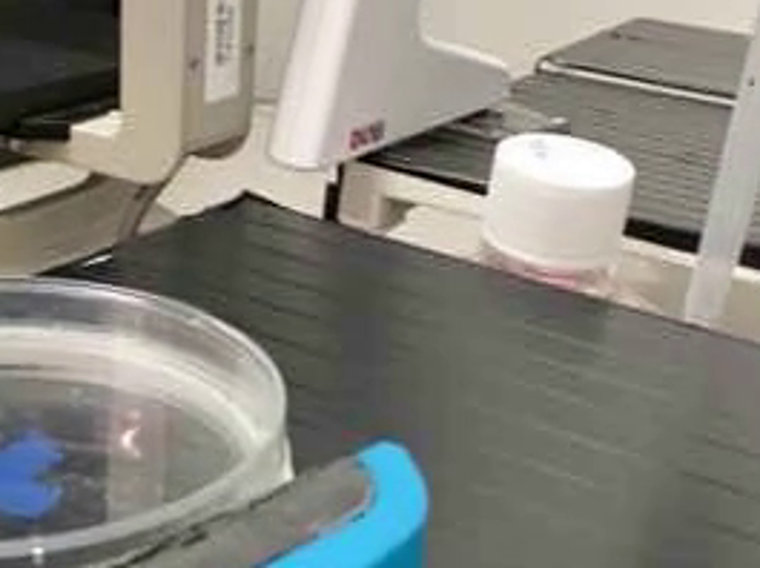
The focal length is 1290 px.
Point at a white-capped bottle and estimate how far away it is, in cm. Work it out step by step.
Location: (554, 196)
Edge pixels: (486, 190), (623, 225)
Size in the image = √((623 - 486)² + (225 - 190)²) = 141 px
Actual size ≈ 3.9 cm
Depth = focal length · actual size / size in the image = 1290 · 3.9 / 141 = 35.7 cm
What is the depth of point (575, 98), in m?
0.60
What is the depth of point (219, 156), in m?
0.42
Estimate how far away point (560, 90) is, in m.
0.62
